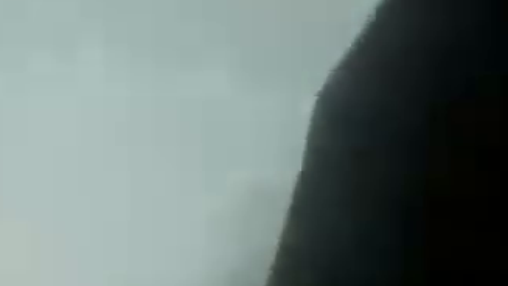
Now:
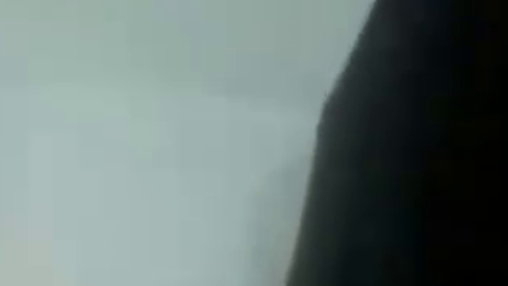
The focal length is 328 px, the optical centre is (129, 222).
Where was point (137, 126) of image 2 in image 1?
[141, 91]
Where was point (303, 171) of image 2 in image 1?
[304, 151]
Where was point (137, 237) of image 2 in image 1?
[133, 201]
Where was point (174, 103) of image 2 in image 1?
[181, 71]
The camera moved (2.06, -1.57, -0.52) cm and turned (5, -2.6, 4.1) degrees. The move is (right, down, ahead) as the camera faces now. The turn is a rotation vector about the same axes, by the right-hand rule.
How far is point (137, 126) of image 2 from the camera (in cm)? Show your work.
Match in image 1: (141, 91)
Lens distortion: too large to triangulate
Estimated depth ≈ 66.5 cm
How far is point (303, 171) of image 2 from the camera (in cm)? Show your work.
Match in image 1: (304, 151)
Lens distortion: too large to triangulate
Estimated depth ≈ 54.1 cm
